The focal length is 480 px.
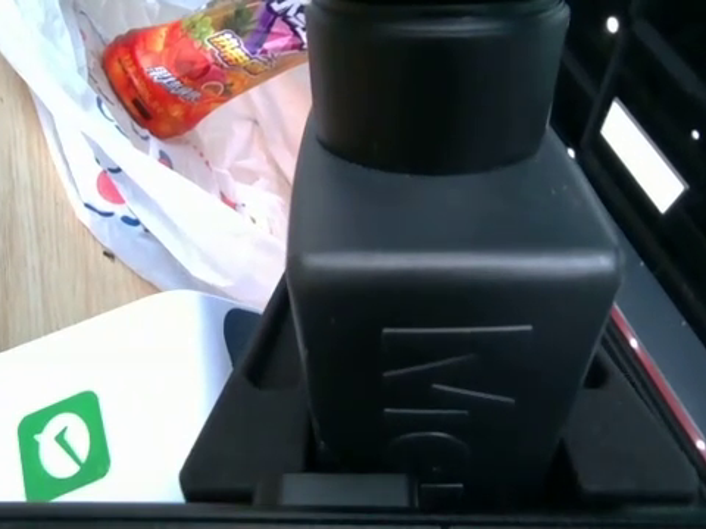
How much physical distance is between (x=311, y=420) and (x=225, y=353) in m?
0.047

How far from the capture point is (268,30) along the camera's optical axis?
0.898ft

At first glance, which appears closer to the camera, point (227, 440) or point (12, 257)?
point (227, 440)

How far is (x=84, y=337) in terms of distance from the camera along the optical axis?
0.107 metres

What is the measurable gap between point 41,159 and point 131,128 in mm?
94

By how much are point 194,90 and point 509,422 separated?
10.99 inches

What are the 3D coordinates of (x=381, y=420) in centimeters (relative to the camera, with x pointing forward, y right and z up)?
(6.5, 0.4, -2.1)

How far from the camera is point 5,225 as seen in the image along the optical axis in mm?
158

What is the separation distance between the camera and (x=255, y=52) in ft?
0.914

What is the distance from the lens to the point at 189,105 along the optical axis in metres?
0.292

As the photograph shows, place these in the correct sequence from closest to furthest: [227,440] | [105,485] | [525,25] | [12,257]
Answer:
[525,25]
[227,440]
[105,485]
[12,257]

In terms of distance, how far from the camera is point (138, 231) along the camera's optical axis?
20.0cm

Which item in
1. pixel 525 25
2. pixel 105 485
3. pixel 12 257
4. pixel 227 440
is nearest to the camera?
pixel 525 25

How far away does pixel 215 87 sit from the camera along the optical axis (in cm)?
29.0

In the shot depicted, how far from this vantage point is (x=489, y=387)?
6.0 cm

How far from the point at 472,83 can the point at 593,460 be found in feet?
0.180

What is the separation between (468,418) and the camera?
6.4 centimetres

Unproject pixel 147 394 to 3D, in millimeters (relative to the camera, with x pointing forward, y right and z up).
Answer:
(101, -42, -27)

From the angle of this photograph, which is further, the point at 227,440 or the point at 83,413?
the point at 83,413

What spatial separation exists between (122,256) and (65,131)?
53mm

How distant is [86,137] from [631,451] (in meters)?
0.194

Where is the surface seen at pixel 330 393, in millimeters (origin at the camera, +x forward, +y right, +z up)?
(62, -3, -17)

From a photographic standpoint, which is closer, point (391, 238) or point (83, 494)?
point (391, 238)
